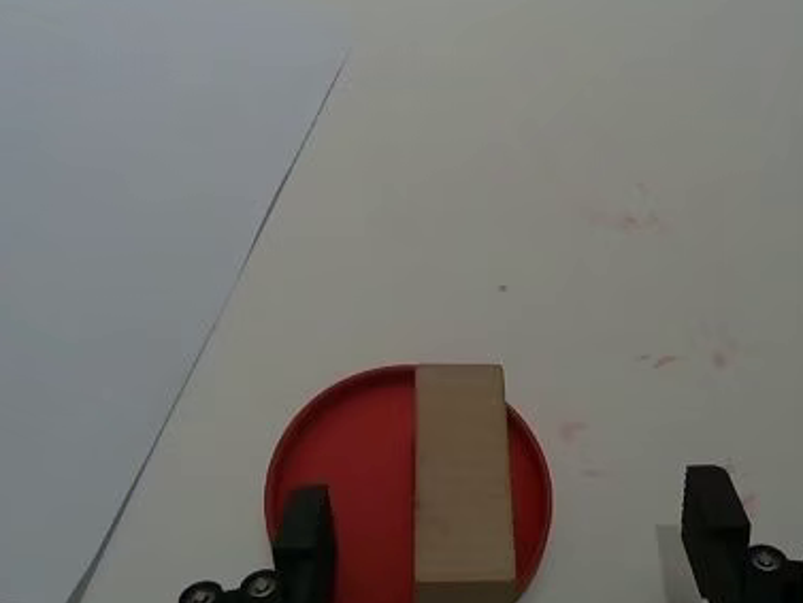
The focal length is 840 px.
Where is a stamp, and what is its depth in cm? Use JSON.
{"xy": [461, 497], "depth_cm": 16.7}
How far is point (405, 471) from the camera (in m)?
0.194
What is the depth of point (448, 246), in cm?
24.3
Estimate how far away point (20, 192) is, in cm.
23.2
